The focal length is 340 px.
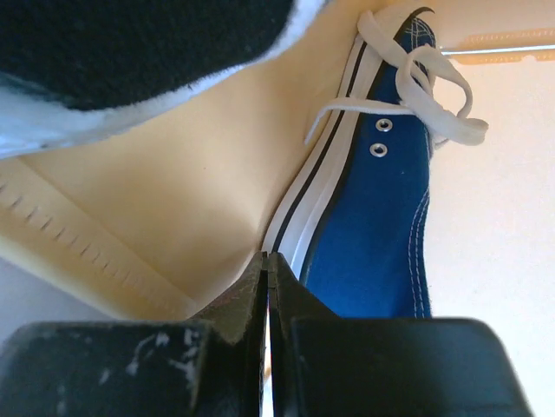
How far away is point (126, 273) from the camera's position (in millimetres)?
100

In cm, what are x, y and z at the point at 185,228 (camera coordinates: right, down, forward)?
(-3.2, 0.6, 11.7)

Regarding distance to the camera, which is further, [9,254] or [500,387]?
[9,254]

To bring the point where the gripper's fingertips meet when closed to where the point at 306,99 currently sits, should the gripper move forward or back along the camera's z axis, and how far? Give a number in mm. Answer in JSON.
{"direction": "forward", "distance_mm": 34}

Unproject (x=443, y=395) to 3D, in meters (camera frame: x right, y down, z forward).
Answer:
(0.015, 0.016, 0.029)

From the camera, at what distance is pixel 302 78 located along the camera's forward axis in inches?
6.87

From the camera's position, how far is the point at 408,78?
0.18 m

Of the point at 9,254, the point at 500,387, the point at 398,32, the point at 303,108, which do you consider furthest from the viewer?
the point at 398,32

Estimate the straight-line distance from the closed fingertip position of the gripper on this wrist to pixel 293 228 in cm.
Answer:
2.0

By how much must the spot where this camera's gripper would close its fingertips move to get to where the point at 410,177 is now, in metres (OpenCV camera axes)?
(0.070, -0.037, 0.019)

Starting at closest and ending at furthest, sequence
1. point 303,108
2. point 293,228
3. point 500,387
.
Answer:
1. point 500,387
2. point 293,228
3. point 303,108

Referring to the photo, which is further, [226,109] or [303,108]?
[303,108]

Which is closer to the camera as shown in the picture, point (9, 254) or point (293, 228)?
point (9, 254)

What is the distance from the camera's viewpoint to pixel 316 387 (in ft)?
0.11

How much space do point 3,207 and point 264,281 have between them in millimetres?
70

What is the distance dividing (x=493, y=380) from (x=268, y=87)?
141mm

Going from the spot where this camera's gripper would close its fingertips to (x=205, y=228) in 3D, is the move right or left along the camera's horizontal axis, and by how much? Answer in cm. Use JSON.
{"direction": "left", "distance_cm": 2.3}

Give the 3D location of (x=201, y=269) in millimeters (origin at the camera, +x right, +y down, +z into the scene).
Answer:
(-29, 22, 129)

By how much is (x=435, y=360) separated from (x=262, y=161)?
13.0 cm

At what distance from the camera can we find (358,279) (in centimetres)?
14.8

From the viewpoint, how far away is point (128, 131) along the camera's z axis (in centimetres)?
9.2

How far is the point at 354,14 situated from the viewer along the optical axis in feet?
0.70

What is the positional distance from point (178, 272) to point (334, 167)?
94 millimetres

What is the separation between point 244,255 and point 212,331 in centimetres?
12.1

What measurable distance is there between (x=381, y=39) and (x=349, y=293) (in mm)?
153

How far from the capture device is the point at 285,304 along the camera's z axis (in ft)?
0.28

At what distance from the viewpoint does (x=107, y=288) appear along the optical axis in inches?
3.78
